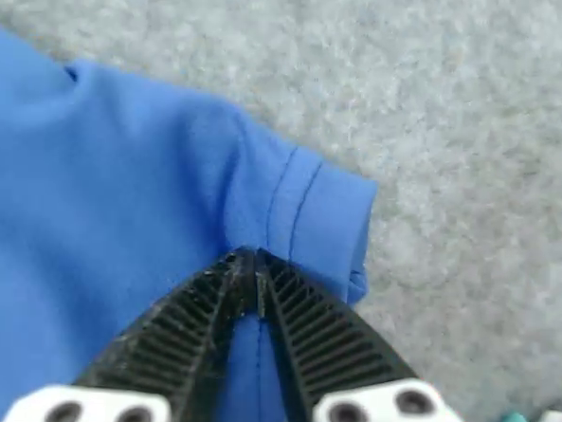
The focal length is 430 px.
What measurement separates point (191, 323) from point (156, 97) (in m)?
0.058

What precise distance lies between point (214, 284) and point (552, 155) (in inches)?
4.48

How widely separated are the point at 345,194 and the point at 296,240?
0.061ft

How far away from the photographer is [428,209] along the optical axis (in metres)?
0.133

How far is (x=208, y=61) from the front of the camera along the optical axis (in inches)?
4.61

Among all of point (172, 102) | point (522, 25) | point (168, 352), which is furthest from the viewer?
point (522, 25)

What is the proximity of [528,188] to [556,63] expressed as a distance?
4.0 cm

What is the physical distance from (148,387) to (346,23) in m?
0.105

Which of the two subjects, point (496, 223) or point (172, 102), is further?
point (496, 223)

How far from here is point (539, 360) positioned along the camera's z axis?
5.77 inches

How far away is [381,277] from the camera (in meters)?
0.133

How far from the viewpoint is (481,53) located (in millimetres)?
131

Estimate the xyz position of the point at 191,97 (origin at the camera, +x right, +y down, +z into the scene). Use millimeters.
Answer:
(-23, -30, 113)

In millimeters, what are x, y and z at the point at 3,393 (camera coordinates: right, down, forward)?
(-73, 48, 113)

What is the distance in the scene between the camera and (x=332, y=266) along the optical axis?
4.72 inches

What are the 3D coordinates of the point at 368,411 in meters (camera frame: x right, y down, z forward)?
(0.015, 0.034, 0.074)

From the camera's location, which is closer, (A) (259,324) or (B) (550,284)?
(A) (259,324)

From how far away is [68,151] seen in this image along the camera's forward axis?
10.9 centimetres

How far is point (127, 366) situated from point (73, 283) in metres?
0.038

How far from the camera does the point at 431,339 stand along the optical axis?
0.454ft

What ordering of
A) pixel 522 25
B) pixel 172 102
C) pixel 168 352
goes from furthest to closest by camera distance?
1. pixel 522 25
2. pixel 172 102
3. pixel 168 352

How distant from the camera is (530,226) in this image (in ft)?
0.460

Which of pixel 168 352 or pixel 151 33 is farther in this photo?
pixel 151 33
